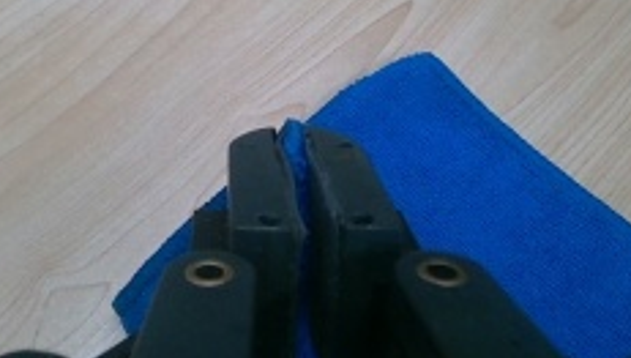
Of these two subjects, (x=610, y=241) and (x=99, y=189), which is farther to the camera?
(x=610, y=241)

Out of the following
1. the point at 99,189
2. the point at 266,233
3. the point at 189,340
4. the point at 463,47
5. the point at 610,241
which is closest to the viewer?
the point at 189,340

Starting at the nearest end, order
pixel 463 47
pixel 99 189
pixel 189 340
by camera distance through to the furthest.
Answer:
pixel 189 340, pixel 99 189, pixel 463 47

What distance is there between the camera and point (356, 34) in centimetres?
25.1

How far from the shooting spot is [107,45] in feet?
0.755

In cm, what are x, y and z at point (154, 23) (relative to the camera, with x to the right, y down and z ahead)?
(-6.7, -6.5, 23.8)

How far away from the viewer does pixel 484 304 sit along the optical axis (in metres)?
0.071

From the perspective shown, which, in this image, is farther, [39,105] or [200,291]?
[39,105]

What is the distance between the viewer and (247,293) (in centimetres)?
7.0

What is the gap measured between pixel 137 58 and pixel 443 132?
12.4 centimetres

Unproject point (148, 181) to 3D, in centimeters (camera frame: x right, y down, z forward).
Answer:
(-6.1, 0.1, 21.1)

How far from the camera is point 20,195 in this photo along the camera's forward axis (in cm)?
20.1

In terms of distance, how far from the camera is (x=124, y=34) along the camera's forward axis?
0.234 meters

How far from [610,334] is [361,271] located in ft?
0.539

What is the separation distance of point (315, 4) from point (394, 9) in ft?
0.112

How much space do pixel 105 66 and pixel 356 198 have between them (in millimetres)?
171

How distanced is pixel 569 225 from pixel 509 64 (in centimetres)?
7.0

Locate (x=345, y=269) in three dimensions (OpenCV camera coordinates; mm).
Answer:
(4, 12, 82)

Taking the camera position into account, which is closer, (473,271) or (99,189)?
(473,271)

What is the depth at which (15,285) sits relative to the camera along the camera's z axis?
189 mm

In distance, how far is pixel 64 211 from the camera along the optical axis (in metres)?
0.201

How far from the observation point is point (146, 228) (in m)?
0.204

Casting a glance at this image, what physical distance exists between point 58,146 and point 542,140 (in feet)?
0.607
